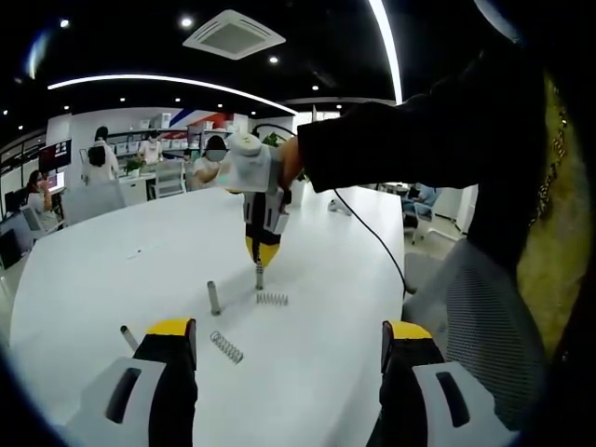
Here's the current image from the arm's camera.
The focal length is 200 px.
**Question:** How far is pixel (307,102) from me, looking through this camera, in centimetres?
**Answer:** Roughly 467.9 cm from the viewpoint.

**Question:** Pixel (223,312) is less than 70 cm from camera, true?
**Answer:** yes

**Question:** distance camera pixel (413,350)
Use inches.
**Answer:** Depth: 2.7 in.

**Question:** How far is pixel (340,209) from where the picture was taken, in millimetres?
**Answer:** About 869 mm from the camera.

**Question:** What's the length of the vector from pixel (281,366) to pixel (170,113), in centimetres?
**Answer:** It comes to 607.5 cm.

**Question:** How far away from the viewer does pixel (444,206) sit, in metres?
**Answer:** About 4.004 m from the camera.

